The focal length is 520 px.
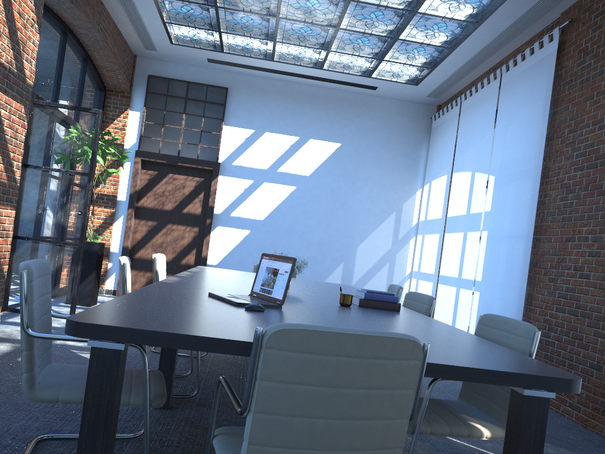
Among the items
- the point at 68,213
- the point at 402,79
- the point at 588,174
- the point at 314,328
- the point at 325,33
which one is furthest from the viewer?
the point at 402,79

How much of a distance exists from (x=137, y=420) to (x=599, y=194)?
161 inches

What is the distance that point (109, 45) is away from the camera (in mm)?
7311

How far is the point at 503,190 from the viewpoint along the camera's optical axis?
6.15 m

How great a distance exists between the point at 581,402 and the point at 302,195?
5.61m

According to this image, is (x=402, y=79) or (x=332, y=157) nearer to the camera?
(x=402, y=79)

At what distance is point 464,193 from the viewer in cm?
730

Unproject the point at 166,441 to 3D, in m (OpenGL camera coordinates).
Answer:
(-0.75, -1.06, -2.87)

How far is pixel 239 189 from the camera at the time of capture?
29.2 ft

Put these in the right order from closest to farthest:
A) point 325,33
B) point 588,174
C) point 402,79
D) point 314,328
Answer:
point 314,328 < point 588,174 < point 325,33 < point 402,79

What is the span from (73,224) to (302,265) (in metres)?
3.46

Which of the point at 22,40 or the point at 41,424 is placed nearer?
the point at 41,424

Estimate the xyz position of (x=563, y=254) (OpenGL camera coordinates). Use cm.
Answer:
(246, -6, -493)

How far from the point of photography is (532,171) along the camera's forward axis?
5.55m

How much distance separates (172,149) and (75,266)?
3.25 metres

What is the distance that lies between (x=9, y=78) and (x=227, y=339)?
13.5 ft

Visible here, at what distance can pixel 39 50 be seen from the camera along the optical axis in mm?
6172

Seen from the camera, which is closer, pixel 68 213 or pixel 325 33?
pixel 68 213

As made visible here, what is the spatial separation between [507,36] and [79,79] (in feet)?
19.1

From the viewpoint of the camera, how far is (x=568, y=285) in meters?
4.79

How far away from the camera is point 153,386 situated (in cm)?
248

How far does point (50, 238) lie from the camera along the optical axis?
240 inches

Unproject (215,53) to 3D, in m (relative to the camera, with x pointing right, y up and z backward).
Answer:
(-1.34, 3.01, -8.11)
